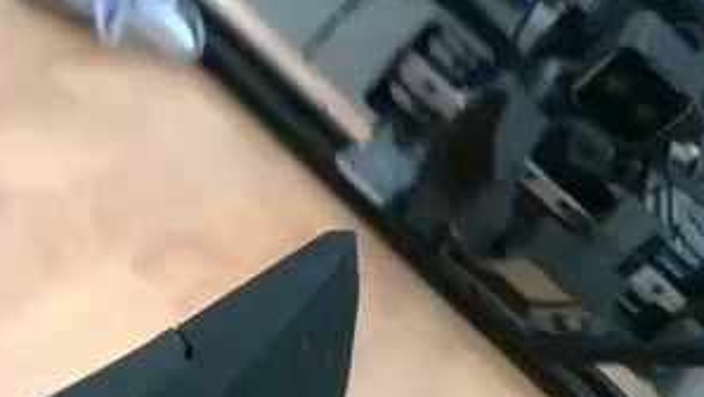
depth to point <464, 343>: 58.7 cm
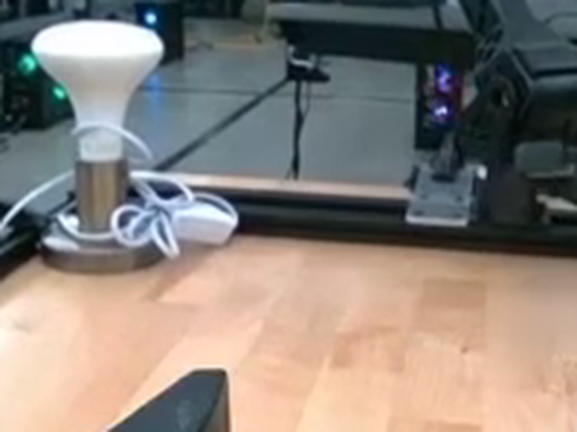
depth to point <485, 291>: 66.6 cm
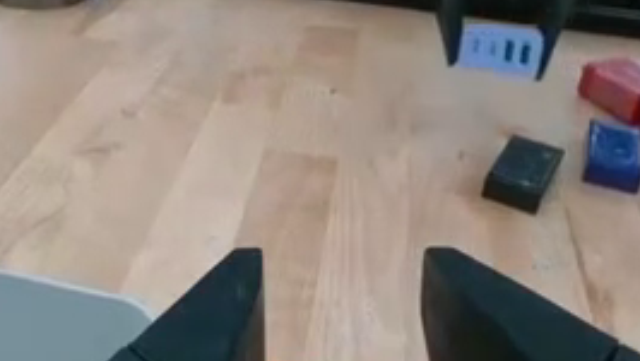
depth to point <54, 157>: 47.2 cm
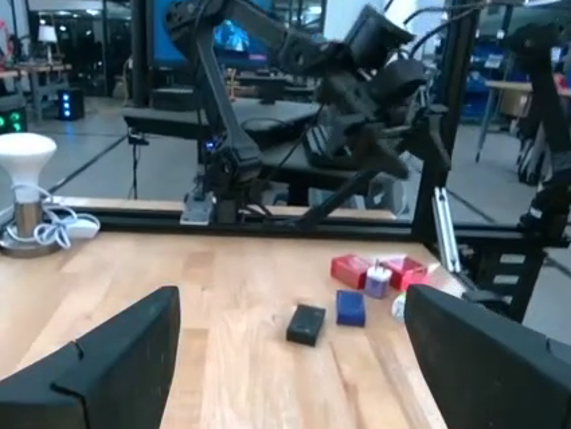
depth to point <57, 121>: 526.6 cm
